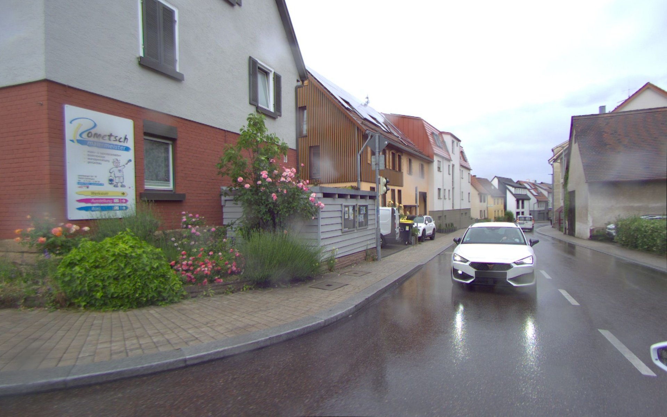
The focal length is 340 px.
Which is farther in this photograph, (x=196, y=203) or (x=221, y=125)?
(x=221, y=125)

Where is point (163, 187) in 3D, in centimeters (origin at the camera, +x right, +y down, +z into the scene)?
(-413, -55, 817)

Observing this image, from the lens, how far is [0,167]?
20.5 ft

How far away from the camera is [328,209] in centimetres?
929

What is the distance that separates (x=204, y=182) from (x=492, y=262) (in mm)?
7432

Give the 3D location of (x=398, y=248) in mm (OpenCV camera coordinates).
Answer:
(2878, 1670, 15670)

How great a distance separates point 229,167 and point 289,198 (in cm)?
231

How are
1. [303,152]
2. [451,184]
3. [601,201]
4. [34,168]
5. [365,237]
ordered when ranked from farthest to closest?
1. [451,184]
2. [601,201]
3. [303,152]
4. [365,237]
5. [34,168]

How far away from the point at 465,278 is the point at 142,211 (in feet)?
22.7

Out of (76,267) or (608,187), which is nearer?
(76,267)

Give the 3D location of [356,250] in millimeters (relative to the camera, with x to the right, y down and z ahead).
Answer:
(670, 1231, 11176)

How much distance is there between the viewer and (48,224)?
18.3ft

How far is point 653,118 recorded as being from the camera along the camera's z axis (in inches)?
1004

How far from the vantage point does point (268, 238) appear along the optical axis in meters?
7.09

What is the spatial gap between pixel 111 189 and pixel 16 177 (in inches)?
56.2

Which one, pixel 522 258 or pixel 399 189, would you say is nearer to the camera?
pixel 522 258

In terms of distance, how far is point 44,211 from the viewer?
5.69 metres

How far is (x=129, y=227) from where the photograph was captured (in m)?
6.38

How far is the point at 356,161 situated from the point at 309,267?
13854mm

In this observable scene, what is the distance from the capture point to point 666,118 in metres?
25.1

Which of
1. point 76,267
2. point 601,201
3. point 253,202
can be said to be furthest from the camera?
point 601,201

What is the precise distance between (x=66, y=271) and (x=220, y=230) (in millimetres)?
3885

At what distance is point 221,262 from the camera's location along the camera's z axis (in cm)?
641
